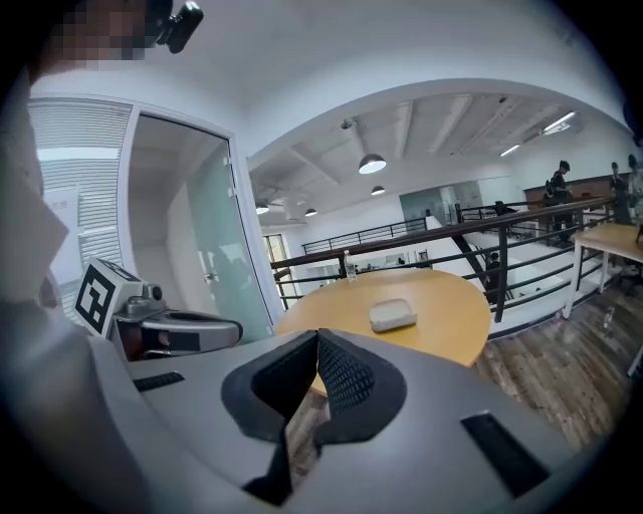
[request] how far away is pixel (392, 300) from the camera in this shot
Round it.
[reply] Approx. 2 ft
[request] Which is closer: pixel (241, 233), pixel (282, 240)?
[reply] Pixel (241, 233)
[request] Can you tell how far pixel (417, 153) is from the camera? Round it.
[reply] Approx. 15 ft
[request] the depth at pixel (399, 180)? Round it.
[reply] Approx. 18 ft
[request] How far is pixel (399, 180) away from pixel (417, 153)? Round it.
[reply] Approx. 4 ft
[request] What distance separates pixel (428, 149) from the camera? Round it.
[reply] Approx. 14 ft
